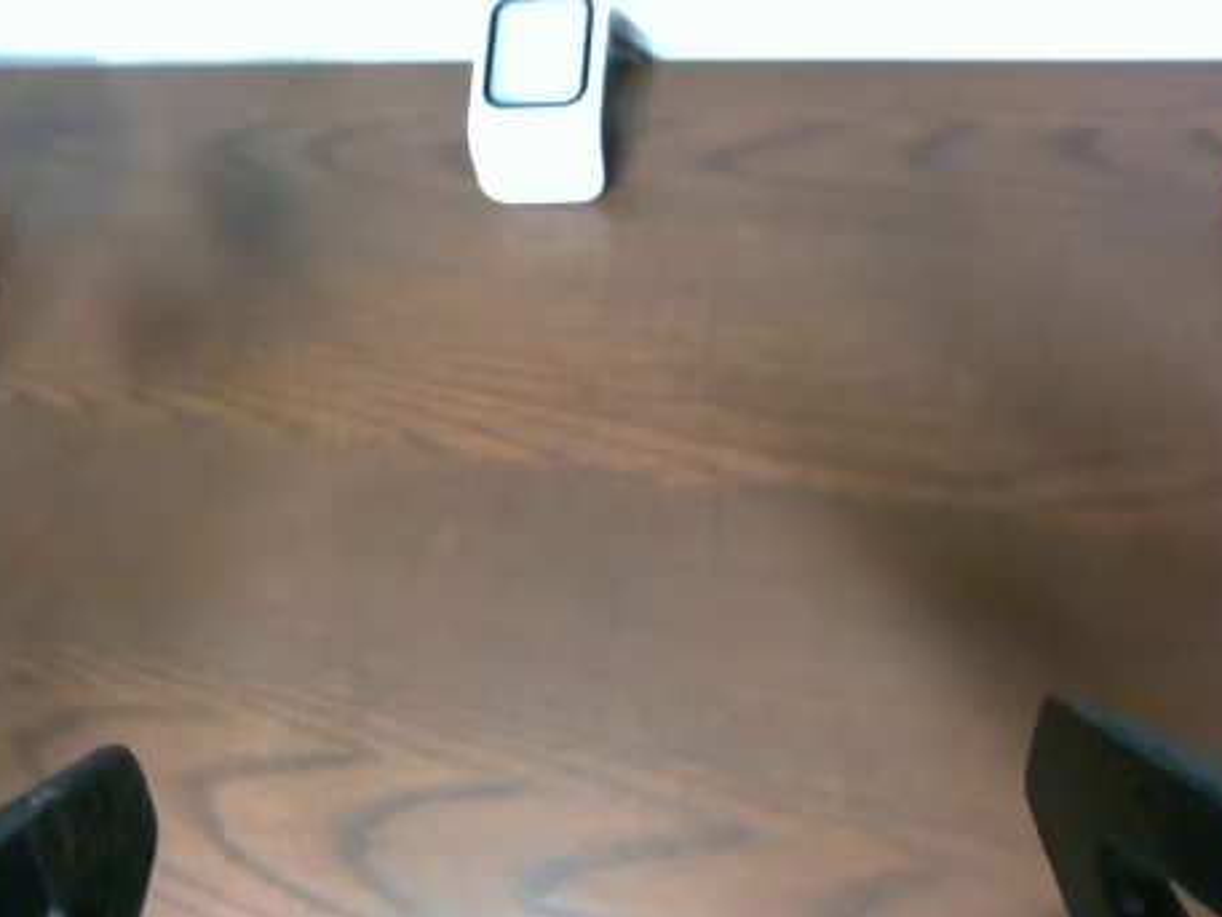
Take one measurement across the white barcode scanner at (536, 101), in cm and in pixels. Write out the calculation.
Physical size ≈ 8.9 cm
Endpoints: (471, 101), (605, 101)
Apparent size = 605 − 471 = 134 px
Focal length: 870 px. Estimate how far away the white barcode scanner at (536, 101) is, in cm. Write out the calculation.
Distance from the camera = focal length × physical size ÷ apparent size = 870 × 8.9 ÷ 134 = 57.8 cm
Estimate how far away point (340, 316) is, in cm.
59.8
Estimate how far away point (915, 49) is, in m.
0.607
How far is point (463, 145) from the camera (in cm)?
65.1
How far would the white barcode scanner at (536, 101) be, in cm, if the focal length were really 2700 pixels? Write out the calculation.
Distance from the camera = focal length × physical size ÷ apparent size = 2700 × 8.9 ÷ 134 = 179.3 cm
